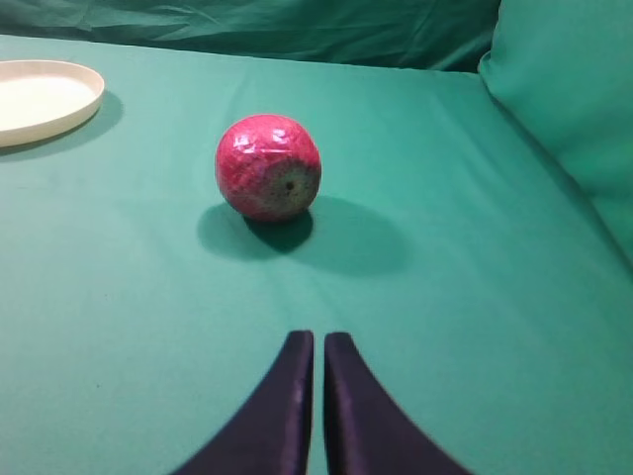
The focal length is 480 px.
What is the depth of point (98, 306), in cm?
28.9
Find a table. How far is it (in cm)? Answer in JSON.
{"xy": [415, 328], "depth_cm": 29.0}
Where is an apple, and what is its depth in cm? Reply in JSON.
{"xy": [268, 164], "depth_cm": 31.1}
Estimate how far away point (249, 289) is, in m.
0.31
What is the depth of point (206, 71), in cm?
58.0
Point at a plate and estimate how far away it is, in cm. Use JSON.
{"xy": [80, 94], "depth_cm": 49.6}
